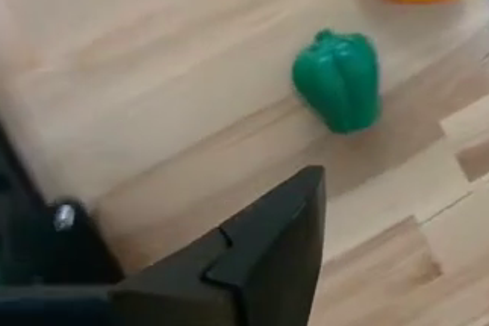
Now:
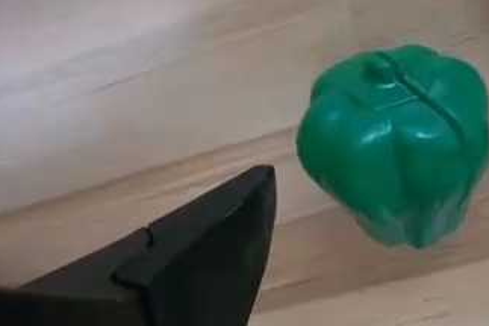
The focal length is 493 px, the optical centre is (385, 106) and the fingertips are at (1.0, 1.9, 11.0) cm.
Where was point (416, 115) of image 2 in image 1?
[341, 47]
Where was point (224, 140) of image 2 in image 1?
[262, 104]
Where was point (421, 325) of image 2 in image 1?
[384, 214]
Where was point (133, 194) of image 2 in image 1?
[214, 147]
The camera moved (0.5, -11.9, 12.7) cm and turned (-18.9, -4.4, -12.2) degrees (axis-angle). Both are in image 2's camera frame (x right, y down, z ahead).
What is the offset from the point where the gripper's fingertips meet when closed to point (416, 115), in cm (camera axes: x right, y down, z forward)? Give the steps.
Match in image 1: (341, 47)
Lens distortion: small
With the camera's turn undone = (341, 47) rotated by (18.9, 4.4, 12.2) degrees = (410, -135)
Disparity in y = -135 − 115 = -250 px
Pixels from centre = -135 − 106 = -241 px
Depth = (focal length × move down − pixels from centre × move ahead) ÷ disparity = (493 × (-11.9) − (-241) × 12.7) ÷ (-250) = (-5866.7 − (-3060.7)) ÷ (-250) = -2806 ÷ (-250) = 11.2 cm
Right of the camera = (x − centre x) × depth ÷ focal length = (416 − 385) × 11.2 ÷ 493 = 0.7 cm
Down from the camera = (y − centre y) × depth ÷ focal length = (115 − 106) × 11.2 ÷ 493 = 0.2 cm
From the fingertips = (right, down, depth) − fingertips = (0.7, 0.2, 11.2) − (1.0, 1.9, 11.0) = (-0.3, -1.7, 0.2) cm
If I closed now, would that point be between the fingertips? maybe
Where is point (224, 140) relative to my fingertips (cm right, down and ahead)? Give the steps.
Match in image 1: (262, 104)
Lens distortion: small
With the camera's turn undone = (262, 104) rotated by (18.9, 4.4, 12.2) degrees = (316, -86)
Disparity in y = -86 − 140 = -226 px
Pixels from centre = -86 − 106 = -192 px
Depth = (focal length × move down − pixels from centre × move ahead) ÷ disparity = (493 × (-11.9) − (-192) × 12.7) ÷ (-226) = (-5866.7 − (-2438.4)) ÷ (-226) = -3428.3 ÷ (-226) = 15.2 cm
Right of the camera = (x − centre x) × depth ÷ focal length = (224 − 385) × 15.2 ÷ 493 = -5.0 cm
Down from the camera = (y − centre y) × depth ÷ focal length = (140 − 106) × 15.2 ÷ 493 = 1.0 cm
From the fingertips = (right, down, depth) − fingertips = (-5.0, 1.0, 15.2) − (1.0, 1.9, 11.0) = (-6.0, -0.9, 4.2) cm
If I closed now, would that point be between the fingertips? no
